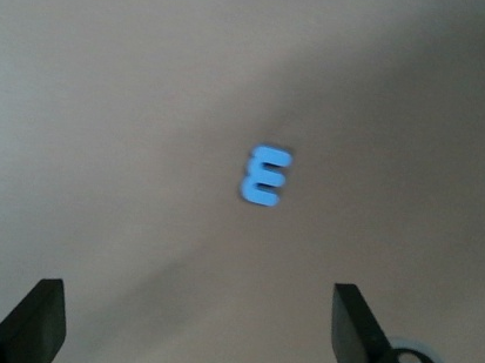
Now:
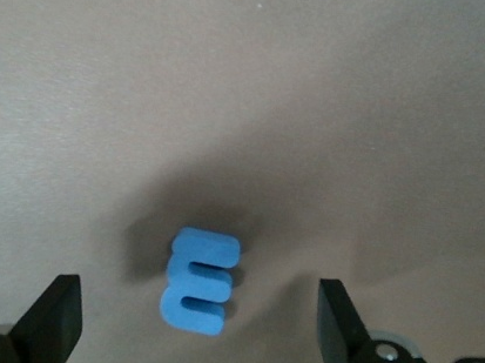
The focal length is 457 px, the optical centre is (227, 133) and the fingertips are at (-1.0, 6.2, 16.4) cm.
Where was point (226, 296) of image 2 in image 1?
[281, 183]
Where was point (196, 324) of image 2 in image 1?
[262, 199]
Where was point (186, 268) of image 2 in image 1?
[259, 166]
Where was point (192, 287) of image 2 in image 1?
[261, 177]
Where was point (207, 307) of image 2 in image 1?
[269, 189]
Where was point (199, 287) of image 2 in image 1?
[265, 177]
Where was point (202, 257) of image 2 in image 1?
[269, 160]
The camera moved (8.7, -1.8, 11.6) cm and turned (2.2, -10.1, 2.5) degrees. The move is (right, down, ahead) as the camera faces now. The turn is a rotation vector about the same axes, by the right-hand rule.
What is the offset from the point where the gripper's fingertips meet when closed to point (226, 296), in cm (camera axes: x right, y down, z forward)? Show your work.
In image 1: (281, 183)
Lens distortion: small
Corrected for the turn = (281, 183) rotated by (-2.2, 10.1, -2.5) degrees = (368, 199)
Disparity in x = 368 − 226 = 142 px
Pixels from centre = 368 − 227 = 141 px
Depth = (focal length × move right − pixels from centre × move ahead) / disparity = (457 × 8.7 − 141 × 11.6) / 142 = (3975.9 − 1635.6) / 142 = 2340.3 / 142 = 16.5 cm
Right of the camera = (x − centre x) × depth / focal length = (226 − 227) × 16.5 / 457 = 0.0 cm
Down from the camera = (y − centre y) × depth / focal length = (296 − 133) × 16.5 / 457 = 5.9 cm
Offset = (right, down, depth) − fingertips = (0.0, 5.9, 16.5) − (-1.0, 6.2, 16.4) = (1.0, -0.3, 0.1) cm
If I closed now, would that point be between the fingertips? yes
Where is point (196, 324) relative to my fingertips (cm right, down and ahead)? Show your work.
In image 1: (262, 199)
Lens distortion: small
Corrected for the turn = (262, 199) rotated by (-2.2, 10.1, -2.5) degrees = (349, 216)
Disparity in x = 349 − 196 = 153 px
Pixels from centre = 349 − 227 = 122 px
Depth = (focal length × move right − pixels from centre × move ahead) / disparity = (457 × 8.7 − 122 × 11.6) / 153 = (3975.9 − 1415.2) / 153 = 2560.7 / 153 = 16.7 cm
Right of the camera = (x − centre x) × depth / focal length = (196 − 227) × 16.7 / 457 = -1.1 cm
Down from the camera = (y − centre y) × depth / focal length = (324 − 133) × 16.7 / 457 = 7.0 cm
Offset = (right, down, depth) − fingertips = (-1.1, 7.0, 16.7) − (-1.0, 6.2, 16.4) = (-0.1, 0.8, 0.3) cm
If I closed now, would that point be between the fingertips? yes
